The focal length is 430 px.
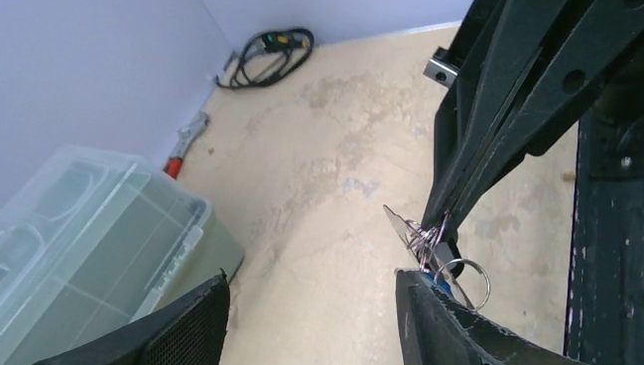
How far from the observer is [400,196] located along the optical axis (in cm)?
54.8

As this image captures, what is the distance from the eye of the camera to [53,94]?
0.711 metres

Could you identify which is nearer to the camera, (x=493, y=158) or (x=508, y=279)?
(x=493, y=158)

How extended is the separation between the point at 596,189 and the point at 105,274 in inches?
20.37

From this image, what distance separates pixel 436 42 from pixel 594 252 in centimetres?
45.1

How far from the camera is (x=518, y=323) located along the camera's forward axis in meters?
0.391

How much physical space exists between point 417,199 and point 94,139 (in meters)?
0.574

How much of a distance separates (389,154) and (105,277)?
15.04 inches

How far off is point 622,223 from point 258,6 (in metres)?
0.792

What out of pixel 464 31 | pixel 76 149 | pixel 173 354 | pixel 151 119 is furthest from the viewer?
pixel 151 119

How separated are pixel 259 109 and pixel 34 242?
0.466 metres

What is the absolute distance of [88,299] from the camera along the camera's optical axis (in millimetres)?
423

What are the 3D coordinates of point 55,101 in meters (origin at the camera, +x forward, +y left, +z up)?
(0.713, 0.431, 0.130)

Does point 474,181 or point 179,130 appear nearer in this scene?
point 474,181

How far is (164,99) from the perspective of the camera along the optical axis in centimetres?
88.5

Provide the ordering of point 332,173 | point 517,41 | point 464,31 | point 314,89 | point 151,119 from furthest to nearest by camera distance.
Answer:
point 151,119 → point 314,89 → point 332,173 → point 464,31 → point 517,41

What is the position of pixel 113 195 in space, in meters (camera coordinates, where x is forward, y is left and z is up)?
(0.439, 0.210, -0.014)

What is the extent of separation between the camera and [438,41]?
0.720 meters

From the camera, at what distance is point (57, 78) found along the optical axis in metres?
0.716

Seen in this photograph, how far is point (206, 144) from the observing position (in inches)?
32.57

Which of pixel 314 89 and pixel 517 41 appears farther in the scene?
pixel 314 89

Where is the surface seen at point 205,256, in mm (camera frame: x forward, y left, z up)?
(525, 142, -91)

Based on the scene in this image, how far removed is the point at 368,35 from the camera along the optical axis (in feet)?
2.886
